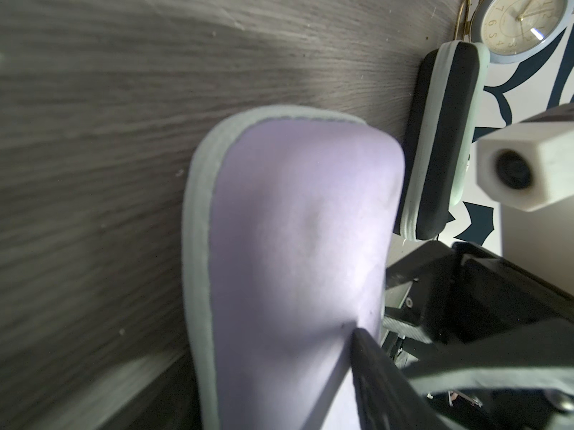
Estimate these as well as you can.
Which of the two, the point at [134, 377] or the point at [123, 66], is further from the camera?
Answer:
Looks like the point at [134, 377].
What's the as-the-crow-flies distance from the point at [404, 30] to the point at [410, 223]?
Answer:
I'd say 147 mm.
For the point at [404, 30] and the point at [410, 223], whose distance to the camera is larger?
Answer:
The point at [410, 223] is the more distant one.
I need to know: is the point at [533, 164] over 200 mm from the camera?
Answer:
No.
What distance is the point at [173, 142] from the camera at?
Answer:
About 64 mm from the camera.
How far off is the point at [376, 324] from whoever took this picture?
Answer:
Roughly 101 mm from the viewpoint.
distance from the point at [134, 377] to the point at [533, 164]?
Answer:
roughly 166 mm
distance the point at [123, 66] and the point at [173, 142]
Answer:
My estimate is 18 mm.
